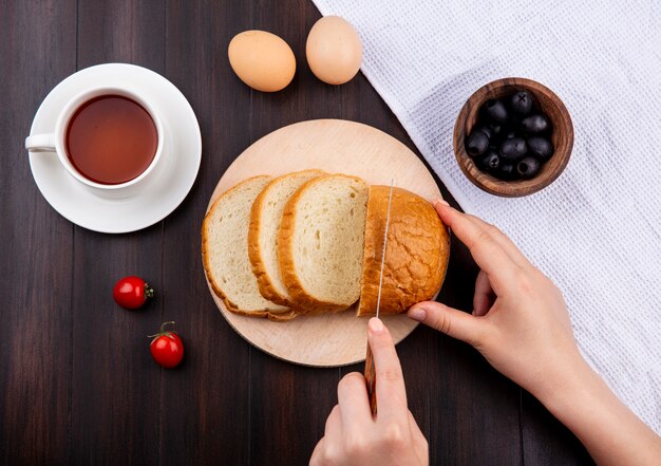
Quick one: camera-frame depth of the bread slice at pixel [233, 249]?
30.6 inches
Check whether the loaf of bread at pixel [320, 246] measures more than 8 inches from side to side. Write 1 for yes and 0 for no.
0
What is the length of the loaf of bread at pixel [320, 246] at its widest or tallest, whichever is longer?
8.1 inches
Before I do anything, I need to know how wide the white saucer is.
5.8 inches
